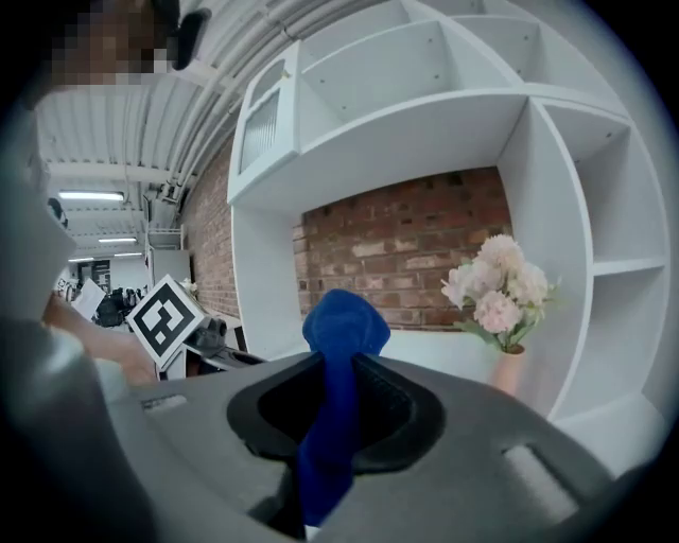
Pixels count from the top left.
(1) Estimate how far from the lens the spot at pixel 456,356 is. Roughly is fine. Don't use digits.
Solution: thirty-four centimetres
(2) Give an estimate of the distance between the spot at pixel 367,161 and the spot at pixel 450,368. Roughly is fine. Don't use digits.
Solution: fifty-three centimetres
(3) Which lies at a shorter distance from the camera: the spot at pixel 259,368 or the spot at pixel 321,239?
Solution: the spot at pixel 259,368
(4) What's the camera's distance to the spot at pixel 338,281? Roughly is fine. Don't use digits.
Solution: sixty-two centimetres
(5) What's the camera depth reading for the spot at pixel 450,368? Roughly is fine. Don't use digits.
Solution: thirty-one centimetres
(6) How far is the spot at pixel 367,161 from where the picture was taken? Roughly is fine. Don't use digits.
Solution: thirty-one centimetres
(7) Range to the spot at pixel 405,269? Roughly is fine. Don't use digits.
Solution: forty-eight centimetres
